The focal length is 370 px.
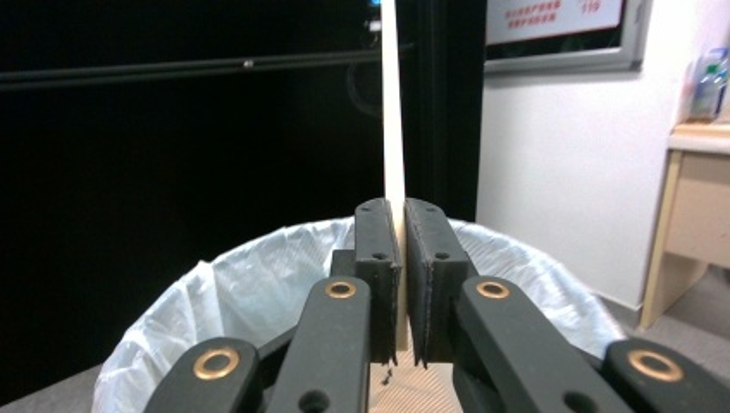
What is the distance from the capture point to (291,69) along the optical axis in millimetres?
1223

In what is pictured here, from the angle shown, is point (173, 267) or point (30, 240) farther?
point (173, 267)

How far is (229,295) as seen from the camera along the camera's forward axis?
0.815 ft

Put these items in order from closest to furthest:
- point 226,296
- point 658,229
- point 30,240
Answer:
point 226,296 < point 30,240 < point 658,229

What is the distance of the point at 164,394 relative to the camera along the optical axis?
0.050 metres

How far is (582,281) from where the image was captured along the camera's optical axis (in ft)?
4.919

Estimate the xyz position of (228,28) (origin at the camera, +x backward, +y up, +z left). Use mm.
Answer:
(-1079, 521, 392)

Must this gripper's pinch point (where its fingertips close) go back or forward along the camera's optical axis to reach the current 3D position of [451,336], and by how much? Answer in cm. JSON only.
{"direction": "back", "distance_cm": 3.3}

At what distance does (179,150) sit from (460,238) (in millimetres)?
1027

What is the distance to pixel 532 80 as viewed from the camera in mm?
1429

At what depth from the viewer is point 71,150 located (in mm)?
936

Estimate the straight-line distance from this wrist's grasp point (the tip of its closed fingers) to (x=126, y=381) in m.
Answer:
0.136

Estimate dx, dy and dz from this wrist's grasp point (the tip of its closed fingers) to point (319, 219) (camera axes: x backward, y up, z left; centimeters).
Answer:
(-132.2, -3.7, 17.7)

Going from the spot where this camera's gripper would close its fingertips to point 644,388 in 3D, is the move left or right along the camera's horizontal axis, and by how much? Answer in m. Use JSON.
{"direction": "right", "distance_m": 0.029}

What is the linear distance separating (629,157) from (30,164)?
1.731 metres

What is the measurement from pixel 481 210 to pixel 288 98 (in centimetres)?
107.5

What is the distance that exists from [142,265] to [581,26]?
158.5 cm

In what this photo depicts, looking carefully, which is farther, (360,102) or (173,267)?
(360,102)

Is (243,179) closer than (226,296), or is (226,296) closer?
(226,296)

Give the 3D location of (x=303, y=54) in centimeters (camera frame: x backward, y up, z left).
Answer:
(-123.0, 50.7, 19.6)

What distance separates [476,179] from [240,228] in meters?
0.923

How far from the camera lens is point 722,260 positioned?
1.135 metres

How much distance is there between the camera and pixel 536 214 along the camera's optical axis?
1.582 meters

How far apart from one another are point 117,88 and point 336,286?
3.729 ft

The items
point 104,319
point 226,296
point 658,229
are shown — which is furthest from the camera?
point 658,229

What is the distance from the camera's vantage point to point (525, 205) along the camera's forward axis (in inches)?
63.39

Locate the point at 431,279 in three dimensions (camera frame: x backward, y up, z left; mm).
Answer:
(-77, -15, -14)
